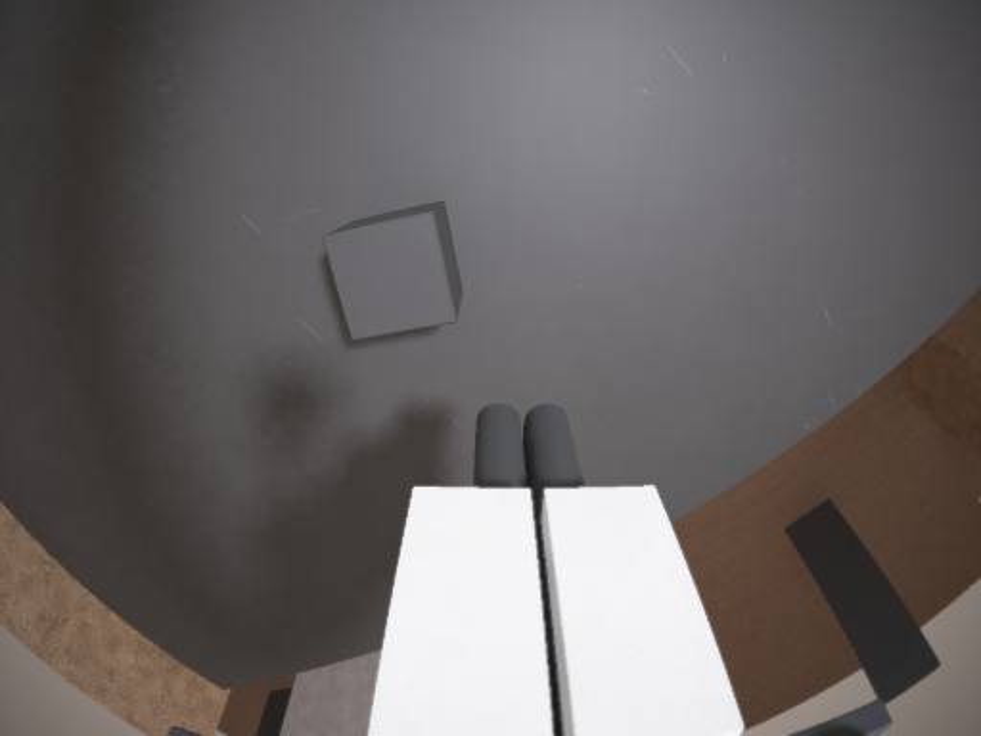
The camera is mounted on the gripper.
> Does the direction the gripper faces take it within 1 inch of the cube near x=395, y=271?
no
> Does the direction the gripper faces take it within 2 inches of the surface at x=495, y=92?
no
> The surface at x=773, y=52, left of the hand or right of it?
From what I can see, right.
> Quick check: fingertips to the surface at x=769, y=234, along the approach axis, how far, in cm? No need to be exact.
Approx. 15 centimetres.
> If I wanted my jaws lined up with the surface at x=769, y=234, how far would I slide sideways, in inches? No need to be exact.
It's 6 inches right.
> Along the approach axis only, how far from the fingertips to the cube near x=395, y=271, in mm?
93 millimetres ahead.
